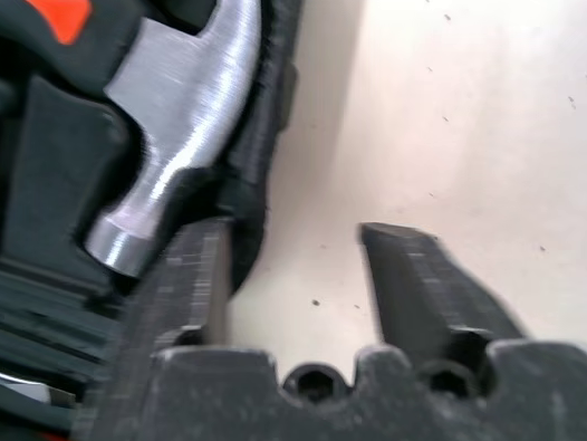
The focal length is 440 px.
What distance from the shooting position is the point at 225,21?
10.2 cm

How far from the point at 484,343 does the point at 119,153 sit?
3.61 inches

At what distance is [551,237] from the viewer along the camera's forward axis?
0.122 m

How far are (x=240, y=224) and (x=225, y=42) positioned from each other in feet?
0.140

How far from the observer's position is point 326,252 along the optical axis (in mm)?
129

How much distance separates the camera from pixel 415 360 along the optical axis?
2.97 inches

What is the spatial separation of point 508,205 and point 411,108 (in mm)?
37

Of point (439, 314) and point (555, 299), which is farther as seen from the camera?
point (555, 299)

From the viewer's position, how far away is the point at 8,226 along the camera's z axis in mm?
118

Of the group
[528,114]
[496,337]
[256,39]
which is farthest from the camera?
[528,114]

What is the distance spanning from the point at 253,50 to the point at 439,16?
5.6cm

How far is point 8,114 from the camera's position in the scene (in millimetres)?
121

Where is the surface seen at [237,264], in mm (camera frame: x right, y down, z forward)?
(-14, 11, 108)

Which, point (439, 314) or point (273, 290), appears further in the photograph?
point (273, 290)

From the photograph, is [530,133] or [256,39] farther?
[530,133]

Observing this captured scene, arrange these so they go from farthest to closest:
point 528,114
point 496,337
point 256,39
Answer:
point 528,114 > point 256,39 > point 496,337

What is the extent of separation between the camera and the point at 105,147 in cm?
11.1

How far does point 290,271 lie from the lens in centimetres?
13.0

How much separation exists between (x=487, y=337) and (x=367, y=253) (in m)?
0.044

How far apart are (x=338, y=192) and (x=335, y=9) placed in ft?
0.171

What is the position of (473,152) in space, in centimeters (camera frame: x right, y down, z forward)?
(4.9, -1.9, 12.3)

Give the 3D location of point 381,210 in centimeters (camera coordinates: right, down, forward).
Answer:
(2.5, -0.3, 12.6)

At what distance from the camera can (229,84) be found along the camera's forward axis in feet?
0.334
